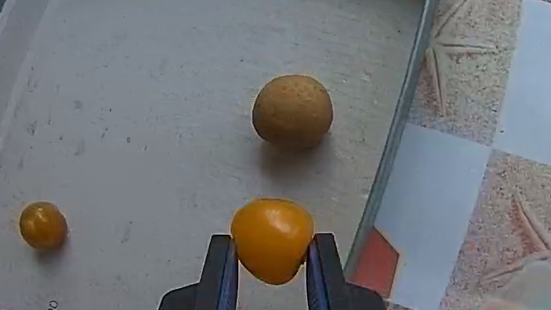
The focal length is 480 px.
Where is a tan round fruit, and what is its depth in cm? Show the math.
Pixel: (291, 115)
Opposite edges: (252, 111), (332, 111)
Size in the image = 332 − 252 = 80 px
Physical size ≈ 2.7 cm
Distance = focal length × physical size / size in the image = 480 × 2.7 / 80 = 16.2 cm
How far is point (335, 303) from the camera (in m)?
0.091
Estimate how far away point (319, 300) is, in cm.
9.4
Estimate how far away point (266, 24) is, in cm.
19.8
